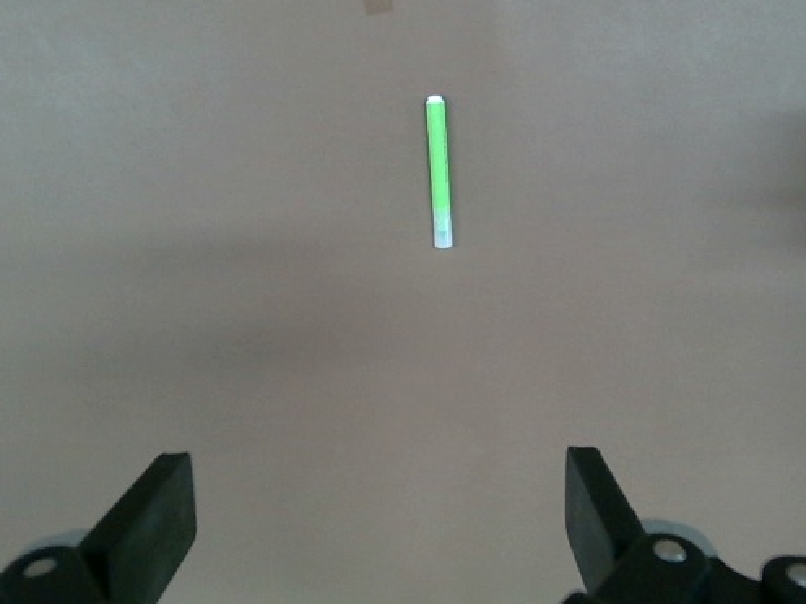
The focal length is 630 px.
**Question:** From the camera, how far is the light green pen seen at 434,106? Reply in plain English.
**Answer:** The camera is 538 millimetres from the light green pen seen at 434,106.

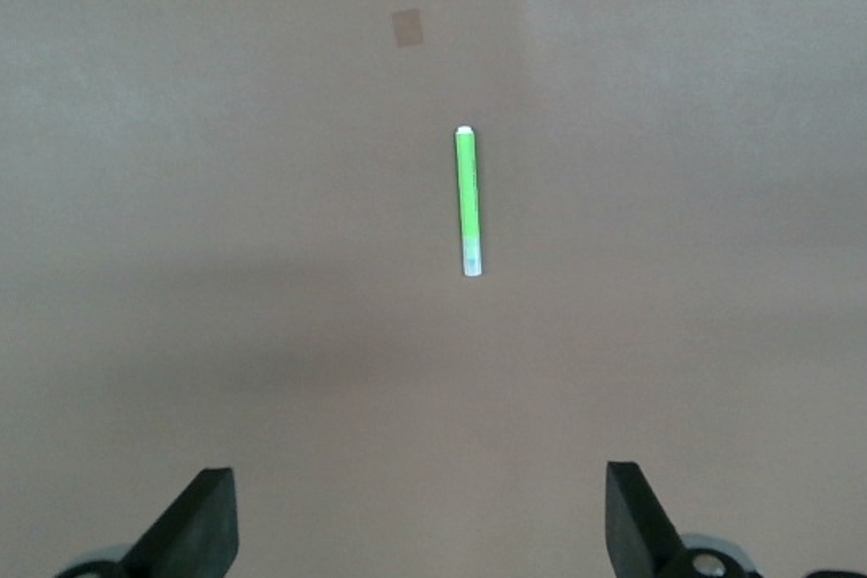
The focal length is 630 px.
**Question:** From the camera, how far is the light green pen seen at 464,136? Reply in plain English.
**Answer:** The camera is 546 millimetres from the light green pen seen at 464,136.

